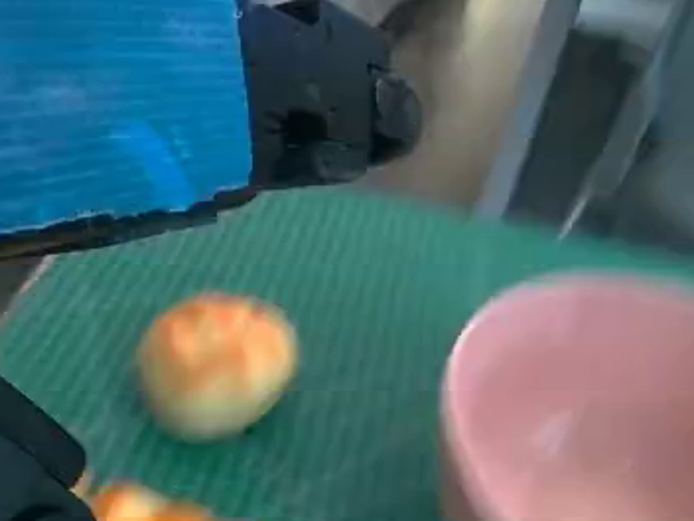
Question: depth from camera for the surface at (580, 304)
Answer: 37.7 centimetres.

Question: Taking 20 centimetres as the threshold, is the surface at (170, 419) beyond it from the camera? True or false?
Answer: true

Question: How far apart, point to point, are the surface at (170, 419) and the surface at (389, 249)?
Answer: About 21.3 centimetres apart.

Question: Distance between the surface at (393, 235) and the surface at (369, 506) please
Answer: My estimate is 22.0 centimetres.

Question: Camera distance of the surface at (369, 506)?
Answer: About 35.5 centimetres.

Question: Tell me the distance from the viewpoint to the surface at (389, 249).
Answer: I'd say 51.9 centimetres.

Question: From the camera's point of view, is the surface at (393, 235) more than 20 centimetres away? True or false?
Answer: true

